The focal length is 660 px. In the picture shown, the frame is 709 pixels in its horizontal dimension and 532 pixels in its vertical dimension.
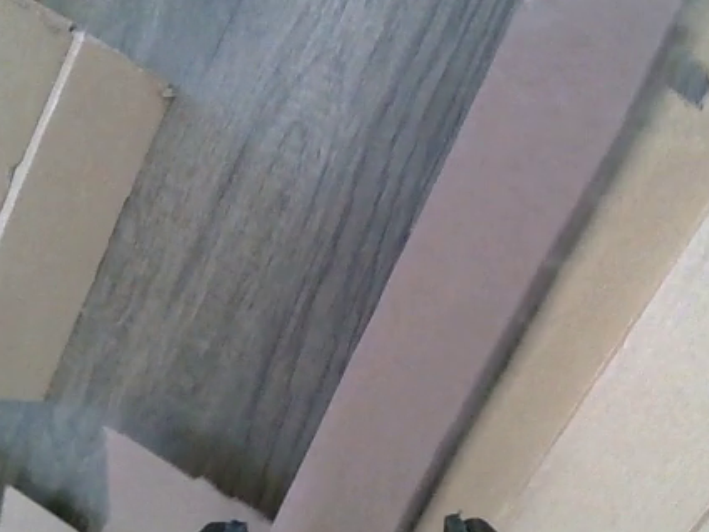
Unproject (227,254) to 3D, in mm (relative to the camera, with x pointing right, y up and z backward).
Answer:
(-61, 5, -314)

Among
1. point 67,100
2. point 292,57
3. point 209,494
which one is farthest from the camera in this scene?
point 292,57

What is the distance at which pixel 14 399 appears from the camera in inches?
12.95

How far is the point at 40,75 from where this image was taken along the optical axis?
28.8cm

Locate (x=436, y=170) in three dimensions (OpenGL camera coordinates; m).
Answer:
(0.034, 0.039, -0.277)

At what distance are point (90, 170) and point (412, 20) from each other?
16.9cm

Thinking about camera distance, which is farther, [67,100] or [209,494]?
[67,100]

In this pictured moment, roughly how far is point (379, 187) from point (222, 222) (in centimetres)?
8.2

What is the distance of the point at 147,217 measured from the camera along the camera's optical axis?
34.1 centimetres

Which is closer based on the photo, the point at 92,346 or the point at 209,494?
the point at 209,494

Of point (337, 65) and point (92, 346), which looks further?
point (92, 346)

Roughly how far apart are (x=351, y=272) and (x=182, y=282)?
0.092 m

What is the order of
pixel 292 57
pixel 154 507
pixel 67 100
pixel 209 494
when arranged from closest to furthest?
pixel 209 494 → pixel 154 507 → pixel 67 100 → pixel 292 57

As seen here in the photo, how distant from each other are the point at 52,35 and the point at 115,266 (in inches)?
4.49

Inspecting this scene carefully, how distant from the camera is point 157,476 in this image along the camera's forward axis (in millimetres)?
265

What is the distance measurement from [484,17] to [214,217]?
0.499 ft

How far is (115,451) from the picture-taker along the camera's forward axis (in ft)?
0.960

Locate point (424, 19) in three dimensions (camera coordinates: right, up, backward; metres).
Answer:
(0.031, 0.108, -0.296)

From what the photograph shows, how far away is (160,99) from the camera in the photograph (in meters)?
0.344

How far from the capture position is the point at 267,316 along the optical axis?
297 mm

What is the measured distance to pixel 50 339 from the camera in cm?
33.6

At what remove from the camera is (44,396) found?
0.344 metres

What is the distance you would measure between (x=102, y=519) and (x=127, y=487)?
0.133 feet
